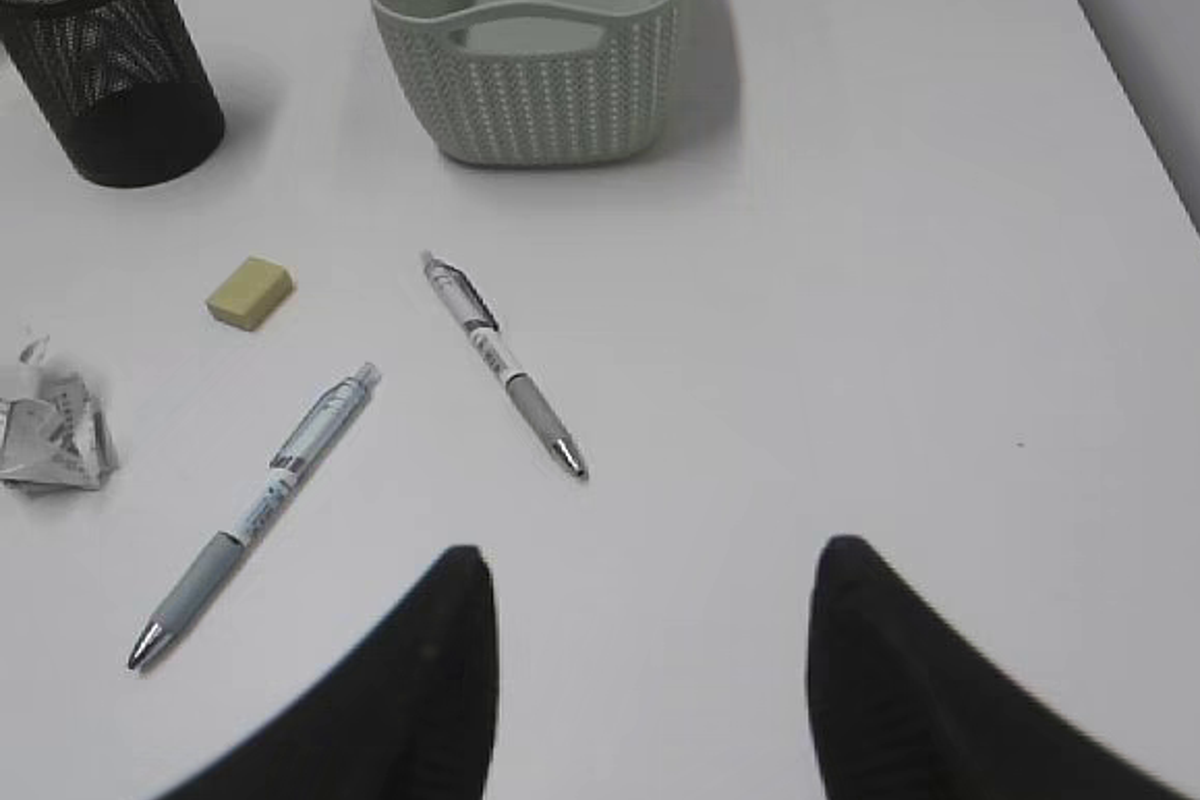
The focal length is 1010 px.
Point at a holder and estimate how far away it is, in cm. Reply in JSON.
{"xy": [112, 63], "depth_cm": 46.6}
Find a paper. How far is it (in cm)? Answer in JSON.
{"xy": [50, 436], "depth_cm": 39.5}
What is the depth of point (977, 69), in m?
0.56
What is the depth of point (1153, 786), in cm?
7.2
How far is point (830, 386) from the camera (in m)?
0.43
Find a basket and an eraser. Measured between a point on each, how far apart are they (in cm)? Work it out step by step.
Basket: at (529, 54), depth ~ 45.1 cm
Eraser: at (249, 295), depth ~ 45.0 cm
Difference in the image plane ~ 16.3 cm
Depth difference = 45.1 - 45.0 = 0.1 cm
Straight-line distance = sqrt(difference in the image plane**2 + depth difference**2) = sqrt(16.3**2 + 0.1**2) = 16.3 cm
